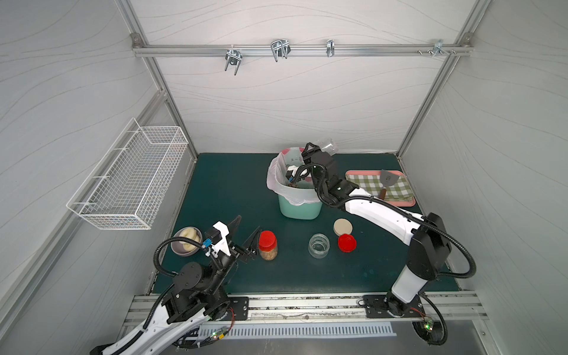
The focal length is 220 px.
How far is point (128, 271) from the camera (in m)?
0.744
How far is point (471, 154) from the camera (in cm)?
80.3
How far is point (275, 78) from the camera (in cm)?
93.7
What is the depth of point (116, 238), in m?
0.694
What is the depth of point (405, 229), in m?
0.476
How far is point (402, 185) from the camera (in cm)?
109.2
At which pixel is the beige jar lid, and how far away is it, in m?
(342, 226), 0.942 m
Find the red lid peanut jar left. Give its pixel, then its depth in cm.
(267, 245), 77.3 cm
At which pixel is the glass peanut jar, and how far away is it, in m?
(319, 244), 0.904 m
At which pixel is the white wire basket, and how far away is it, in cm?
(132, 185), 70.2 cm
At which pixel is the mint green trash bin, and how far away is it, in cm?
(311, 210), 93.3 cm
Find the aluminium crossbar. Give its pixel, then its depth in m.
(415, 50), 0.813 m
